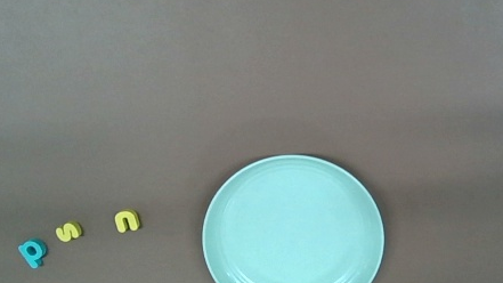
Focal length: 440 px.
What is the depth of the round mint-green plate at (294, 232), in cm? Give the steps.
Actual size ≈ 19.8 cm
Edges: (203, 239), (383, 239)
Size in the image = 383 − 203 = 180 px
Distance = focal length × actual size ÷ size in the image = 440 × 19.8 ÷ 180 = 48.4 cm
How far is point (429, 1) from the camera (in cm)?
45.0
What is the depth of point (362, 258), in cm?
49.7
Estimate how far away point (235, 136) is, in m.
0.482
